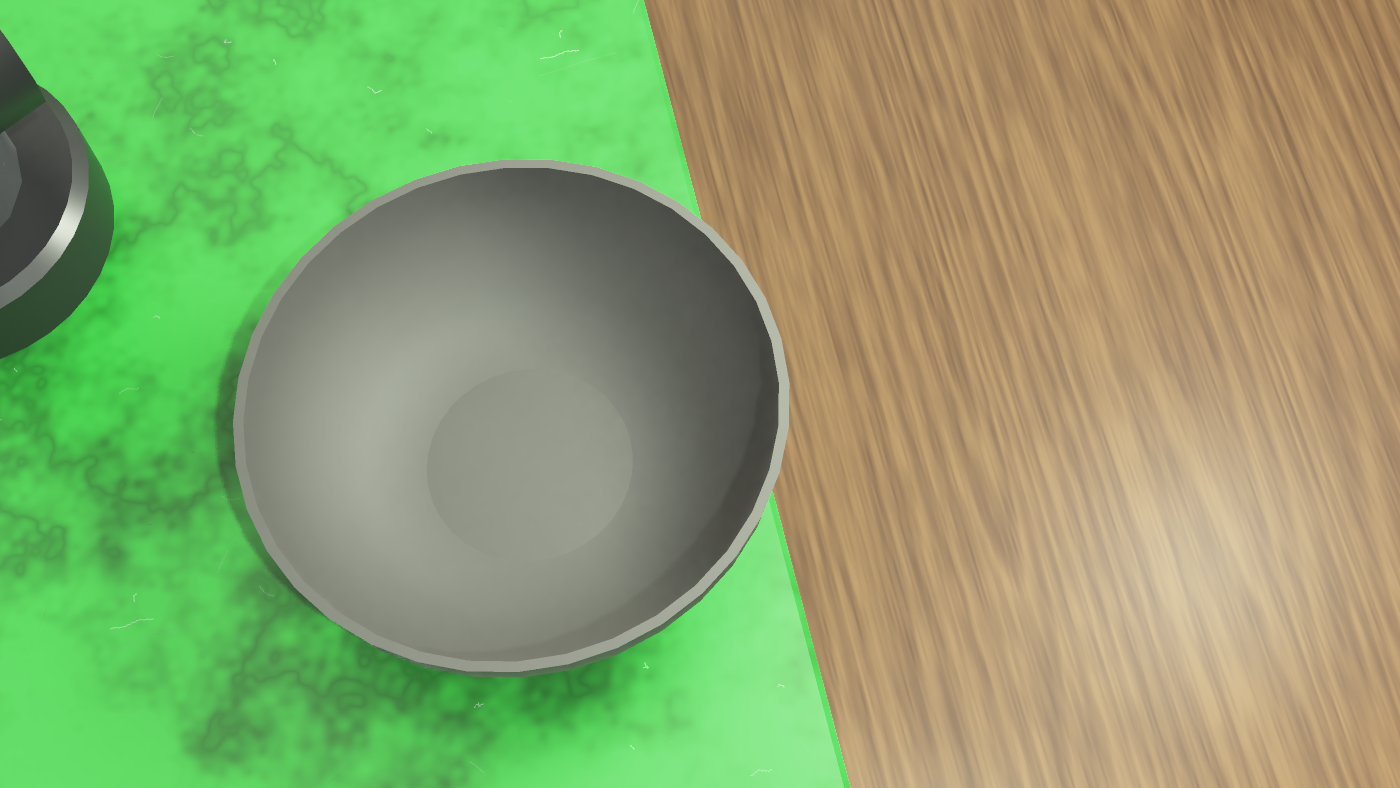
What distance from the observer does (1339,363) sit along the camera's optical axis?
1.593 m

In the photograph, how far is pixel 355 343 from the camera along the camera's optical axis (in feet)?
2.109

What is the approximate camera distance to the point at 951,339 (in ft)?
5.296

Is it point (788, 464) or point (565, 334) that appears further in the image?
point (788, 464)

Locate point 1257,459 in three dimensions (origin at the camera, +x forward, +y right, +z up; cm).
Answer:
(156.5, 41.9, -4.9)

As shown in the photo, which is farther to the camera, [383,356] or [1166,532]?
[1166,532]

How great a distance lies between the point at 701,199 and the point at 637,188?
1052 mm

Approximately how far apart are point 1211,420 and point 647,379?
3.326ft

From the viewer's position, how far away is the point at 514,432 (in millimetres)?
646

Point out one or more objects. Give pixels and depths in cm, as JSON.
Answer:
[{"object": "bowl", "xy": [512, 417], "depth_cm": 64.8}]

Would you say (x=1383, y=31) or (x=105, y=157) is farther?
(x=1383, y=31)

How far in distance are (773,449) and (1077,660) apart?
3.180 ft

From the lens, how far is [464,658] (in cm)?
59.0

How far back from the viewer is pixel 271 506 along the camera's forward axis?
1.974 ft

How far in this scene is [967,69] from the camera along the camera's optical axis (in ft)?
5.614

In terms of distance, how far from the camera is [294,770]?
0.610 m

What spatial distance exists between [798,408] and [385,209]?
0.985 m

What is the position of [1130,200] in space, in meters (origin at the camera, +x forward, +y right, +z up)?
(1.657, 0.343, 0.154)
